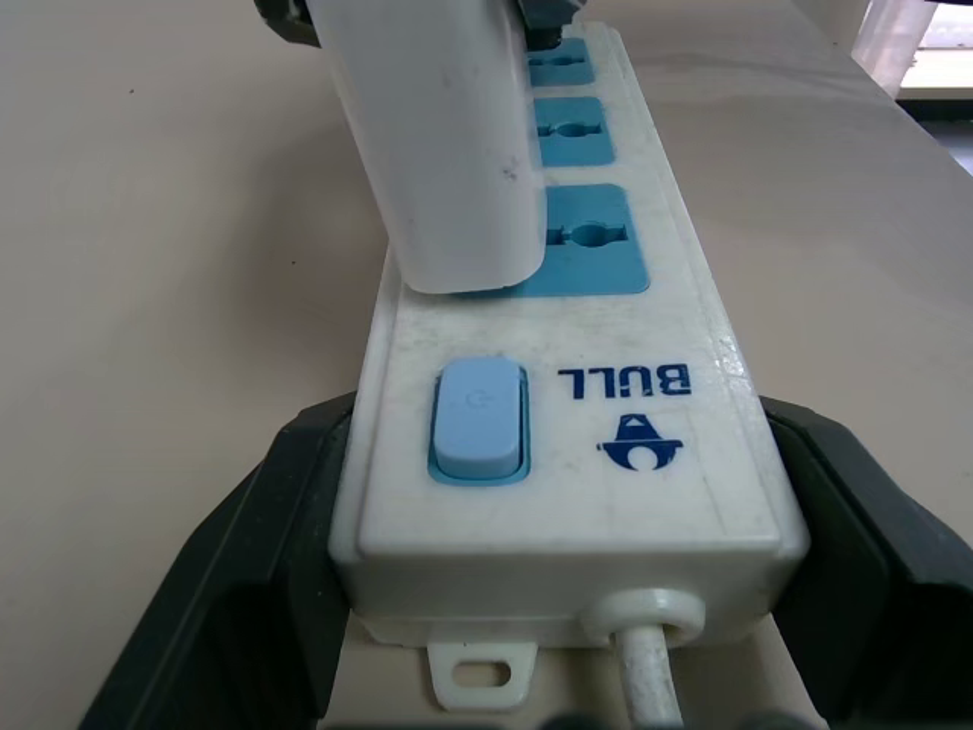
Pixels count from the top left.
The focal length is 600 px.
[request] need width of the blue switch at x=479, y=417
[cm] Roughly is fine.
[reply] Roughly 1 cm
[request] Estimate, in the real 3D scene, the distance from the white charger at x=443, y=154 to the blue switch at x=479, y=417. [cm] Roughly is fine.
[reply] Roughly 3 cm
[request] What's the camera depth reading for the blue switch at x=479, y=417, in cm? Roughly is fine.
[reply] Roughly 8 cm
